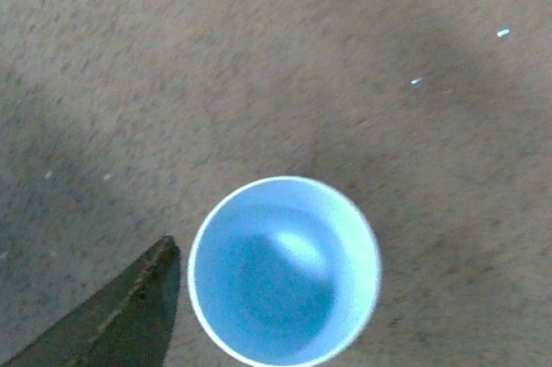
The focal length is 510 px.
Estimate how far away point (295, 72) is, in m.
0.350
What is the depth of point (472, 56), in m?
0.376
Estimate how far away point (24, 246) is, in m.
0.284
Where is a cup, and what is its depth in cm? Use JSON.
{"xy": [285, 271], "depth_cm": 29.0}
